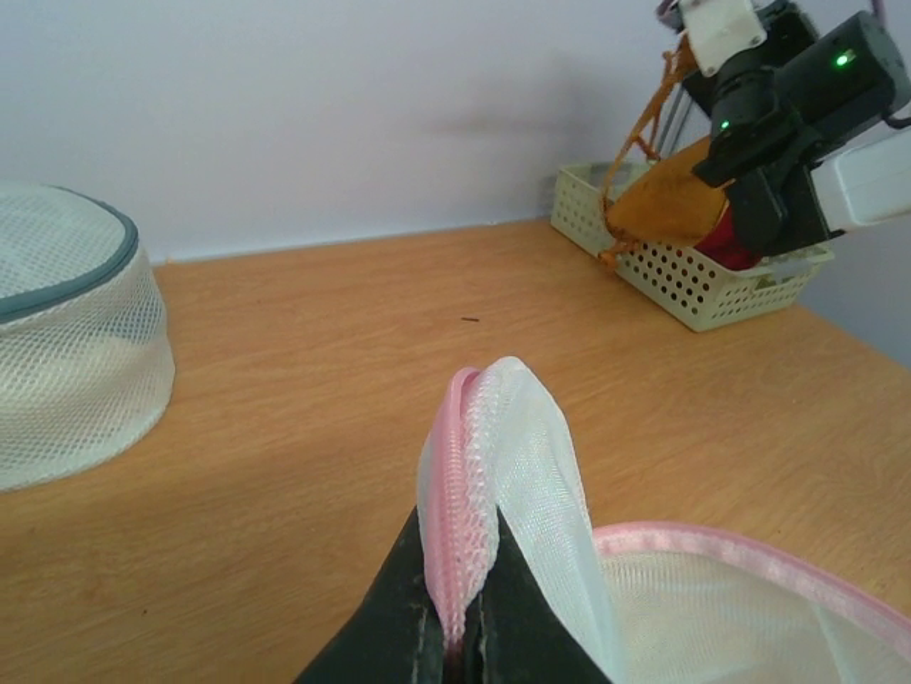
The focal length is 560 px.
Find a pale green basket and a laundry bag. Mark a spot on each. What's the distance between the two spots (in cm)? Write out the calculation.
Pale green basket: pixel (706, 295), depth: about 58.6 cm
Laundry bag: pixel (87, 364), depth: about 32.2 cm
Offset in the image plane: about 48.6 cm
Depth offset = 58.6 - 32.2 = 26.4 cm
Total distance = sqrt(offset in the image plane^2 + depth offset^2) = sqrt(48.6^2 + 26.4^2) = 55.3 cm
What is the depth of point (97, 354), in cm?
32.7
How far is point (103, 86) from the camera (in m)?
0.451
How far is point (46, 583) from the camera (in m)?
0.292
